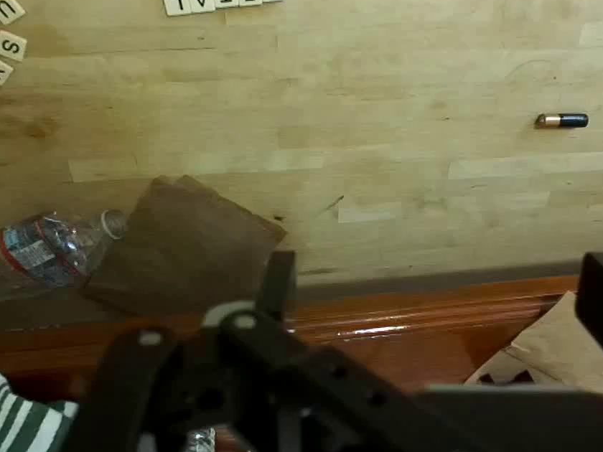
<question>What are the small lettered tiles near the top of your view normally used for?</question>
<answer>Spelling words in a game</answer>
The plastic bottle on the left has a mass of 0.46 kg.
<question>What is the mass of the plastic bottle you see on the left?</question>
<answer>0.46 kg</answer>
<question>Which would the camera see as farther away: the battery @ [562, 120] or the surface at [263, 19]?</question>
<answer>the battery @ [562, 120]</answer>
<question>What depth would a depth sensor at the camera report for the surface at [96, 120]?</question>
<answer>around 46.7 cm</answer>
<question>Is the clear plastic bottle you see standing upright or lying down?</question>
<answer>It is lying on its side.</answer>
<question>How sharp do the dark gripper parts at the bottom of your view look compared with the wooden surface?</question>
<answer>The gripper parts look blurrier than the wooden surface.</answer>
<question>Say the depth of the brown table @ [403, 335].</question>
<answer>around 46.9 cm</answer>
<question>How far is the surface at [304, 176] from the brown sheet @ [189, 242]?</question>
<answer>around 13.2 cm</answer>
